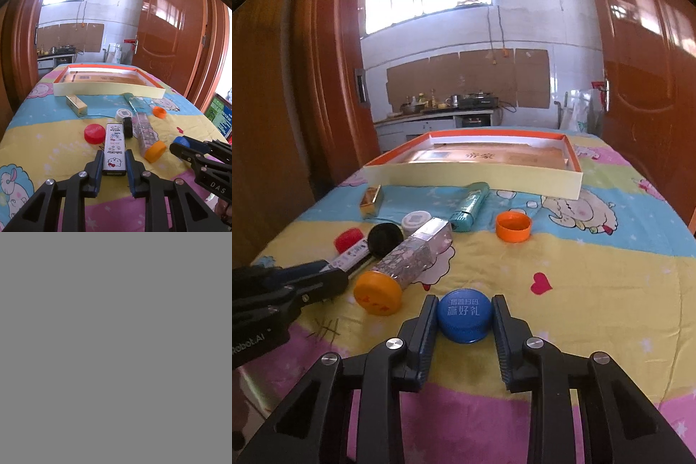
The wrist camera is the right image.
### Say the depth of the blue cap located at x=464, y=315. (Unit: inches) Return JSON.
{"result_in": 4}

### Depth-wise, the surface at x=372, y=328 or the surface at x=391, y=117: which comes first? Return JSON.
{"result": "surface at x=372, y=328"}

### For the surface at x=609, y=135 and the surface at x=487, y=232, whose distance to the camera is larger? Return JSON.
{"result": "surface at x=609, y=135"}

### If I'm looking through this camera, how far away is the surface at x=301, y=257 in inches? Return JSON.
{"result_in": 7}

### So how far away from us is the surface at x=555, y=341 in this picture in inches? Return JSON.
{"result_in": 4}

